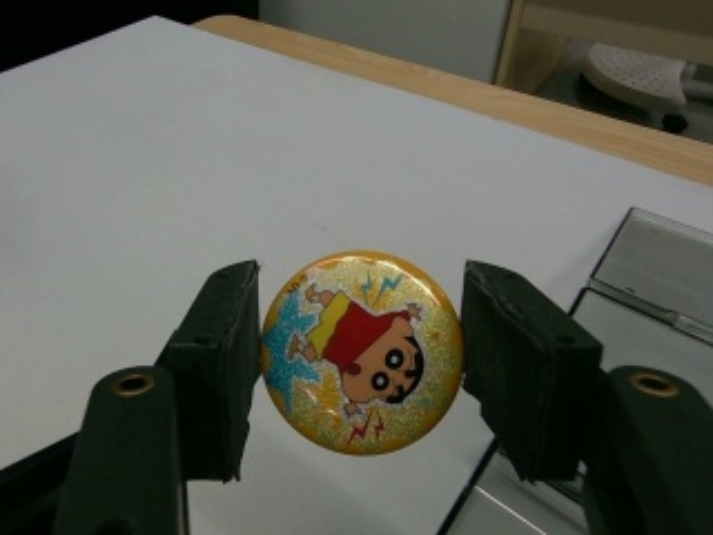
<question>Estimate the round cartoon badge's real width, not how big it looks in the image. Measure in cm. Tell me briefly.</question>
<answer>The span of the round cartoon badge from edge to edge is 3.6 cm.</answer>
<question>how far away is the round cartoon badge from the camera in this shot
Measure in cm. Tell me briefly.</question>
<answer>From where the picture was taken, the round cartoon badge is about 8.6 cm away.</answer>
